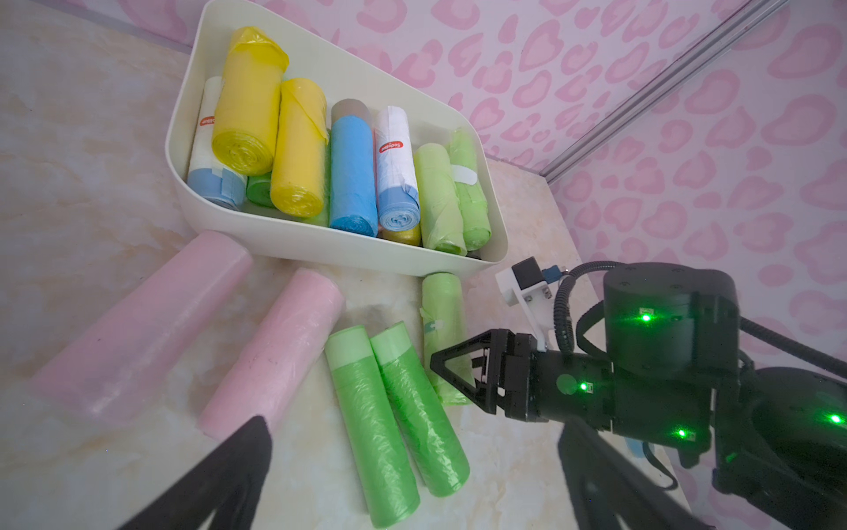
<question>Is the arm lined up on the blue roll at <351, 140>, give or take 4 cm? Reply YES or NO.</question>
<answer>NO</answer>
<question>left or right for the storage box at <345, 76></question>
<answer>left</answer>
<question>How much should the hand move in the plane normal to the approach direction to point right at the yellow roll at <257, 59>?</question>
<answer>14.5 cm to the left, 12.3 cm up</answer>
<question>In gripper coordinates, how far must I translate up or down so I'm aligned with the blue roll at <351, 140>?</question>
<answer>5.7 cm up</answer>
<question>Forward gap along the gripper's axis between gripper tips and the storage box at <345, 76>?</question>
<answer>about 38.8 cm</answer>
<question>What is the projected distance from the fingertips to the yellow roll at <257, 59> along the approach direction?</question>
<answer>about 26.2 cm</answer>
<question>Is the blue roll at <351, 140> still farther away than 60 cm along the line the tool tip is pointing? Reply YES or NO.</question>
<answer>NO</answer>
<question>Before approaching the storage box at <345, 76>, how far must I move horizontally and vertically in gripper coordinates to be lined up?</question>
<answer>8.9 cm to the left, 11.9 cm up</answer>
